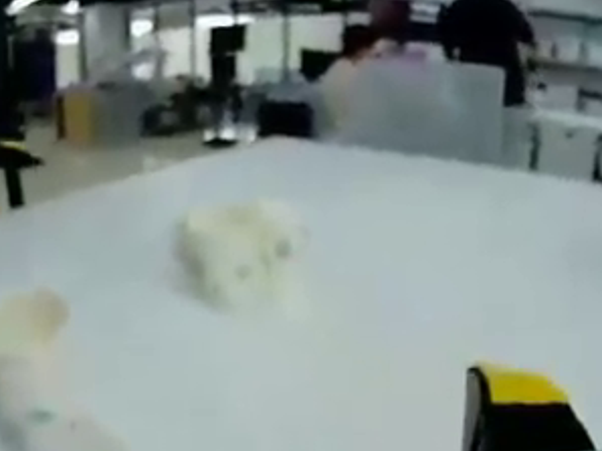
Looking through the camera, the surface at [522, 405] is about 85 millimeters away.
Between the surface at [89, 389] and the surface at [130, 15], the one that lies farther from the camera is the surface at [130, 15].
The distance from the surface at [89, 389] to the surface at [522, 405] is 294 millimeters.
The surface at [178, 219] appears at a camera distance of 628 millimeters.
The picture puts the surface at [170, 7] at a depth of 5018 millimeters.
